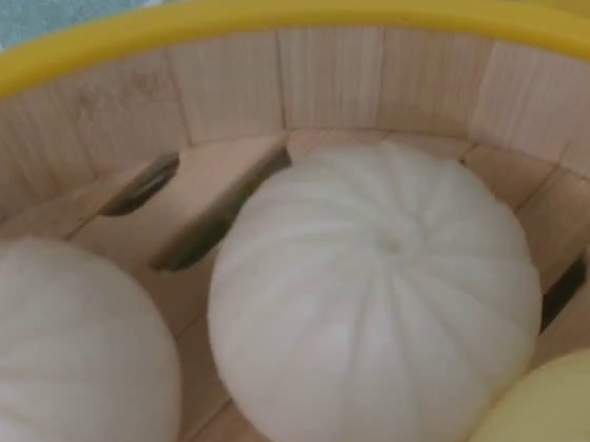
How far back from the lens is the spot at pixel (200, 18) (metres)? approx. 0.165 metres
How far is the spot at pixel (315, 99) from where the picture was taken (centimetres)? approx. 18.2 centimetres
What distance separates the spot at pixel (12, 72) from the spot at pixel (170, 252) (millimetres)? approx. 43 millimetres
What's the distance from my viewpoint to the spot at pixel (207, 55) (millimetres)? approx. 170 millimetres
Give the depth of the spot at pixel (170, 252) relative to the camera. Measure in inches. approx. 7.3 inches
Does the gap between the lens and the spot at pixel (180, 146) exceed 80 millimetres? yep
